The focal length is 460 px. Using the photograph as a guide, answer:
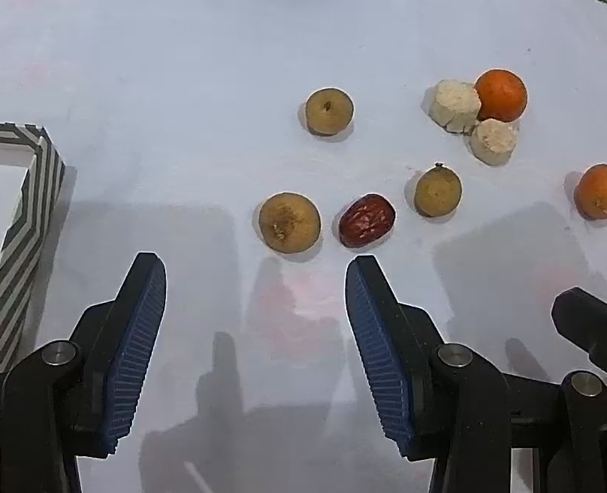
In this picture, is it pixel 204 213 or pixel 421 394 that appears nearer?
pixel 421 394

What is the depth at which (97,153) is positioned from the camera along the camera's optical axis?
0.722 feet

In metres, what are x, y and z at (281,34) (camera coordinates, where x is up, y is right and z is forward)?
(0.131, -0.012, 0.266)

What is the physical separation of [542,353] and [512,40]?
0.224 meters

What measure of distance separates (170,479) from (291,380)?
68mm

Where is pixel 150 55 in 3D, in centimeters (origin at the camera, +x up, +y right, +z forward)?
(11.2, -9.1, 24.8)

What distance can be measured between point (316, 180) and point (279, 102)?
0.052 m

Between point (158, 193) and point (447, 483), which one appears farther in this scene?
point (158, 193)

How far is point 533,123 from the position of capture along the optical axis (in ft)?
0.879

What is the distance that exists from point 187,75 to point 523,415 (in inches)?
9.43

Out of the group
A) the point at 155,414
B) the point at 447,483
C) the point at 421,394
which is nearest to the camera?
the point at 447,483

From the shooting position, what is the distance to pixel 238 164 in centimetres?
23.0

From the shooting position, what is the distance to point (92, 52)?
244 millimetres

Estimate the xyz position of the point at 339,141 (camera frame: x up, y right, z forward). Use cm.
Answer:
(5.5, 2.0, 24.3)

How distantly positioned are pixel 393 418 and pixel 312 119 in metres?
0.176

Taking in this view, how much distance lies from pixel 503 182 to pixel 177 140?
18.3cm

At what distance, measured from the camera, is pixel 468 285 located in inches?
8.75

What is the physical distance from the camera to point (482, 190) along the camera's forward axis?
244 millimetres

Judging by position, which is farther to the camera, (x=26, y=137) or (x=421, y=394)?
(x=26, y=137)

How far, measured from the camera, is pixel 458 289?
0.221 metres

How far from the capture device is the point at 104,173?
0.712 feet

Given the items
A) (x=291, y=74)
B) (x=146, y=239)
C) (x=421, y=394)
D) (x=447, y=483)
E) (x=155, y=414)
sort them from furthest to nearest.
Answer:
(x=291, y=74), (x=146, y=239), (x=155, y=414), (x=421, y=394), (x=447, y=483)

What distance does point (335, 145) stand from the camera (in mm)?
242
